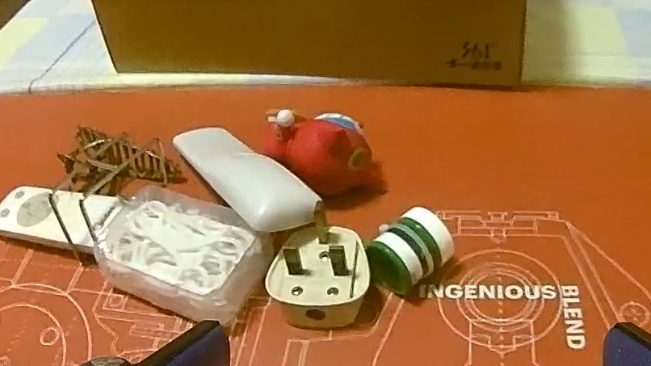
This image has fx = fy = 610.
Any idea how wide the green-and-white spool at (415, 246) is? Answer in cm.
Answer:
4.2 cm
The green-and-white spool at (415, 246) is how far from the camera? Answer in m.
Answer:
0.278 m
